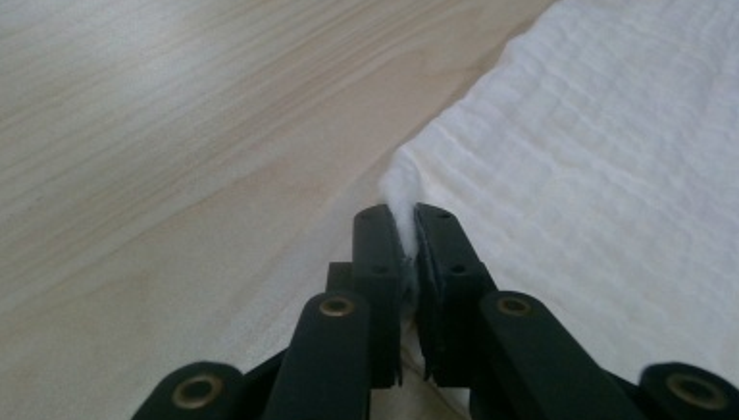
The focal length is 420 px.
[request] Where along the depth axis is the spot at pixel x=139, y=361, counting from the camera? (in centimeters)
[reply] Roughly 9.7 cm
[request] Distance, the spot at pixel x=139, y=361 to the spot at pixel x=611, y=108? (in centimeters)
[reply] Roughly 17.3 cm
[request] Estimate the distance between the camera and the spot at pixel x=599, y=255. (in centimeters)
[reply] Roughly 12.7 cm
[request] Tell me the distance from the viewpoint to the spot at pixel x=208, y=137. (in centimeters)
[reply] Roughly 13.1 cm
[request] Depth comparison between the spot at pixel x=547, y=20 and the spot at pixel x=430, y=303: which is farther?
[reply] The spot at pixel x=547, y=20
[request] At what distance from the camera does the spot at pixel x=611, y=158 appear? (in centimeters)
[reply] Roughly 14.4 cm
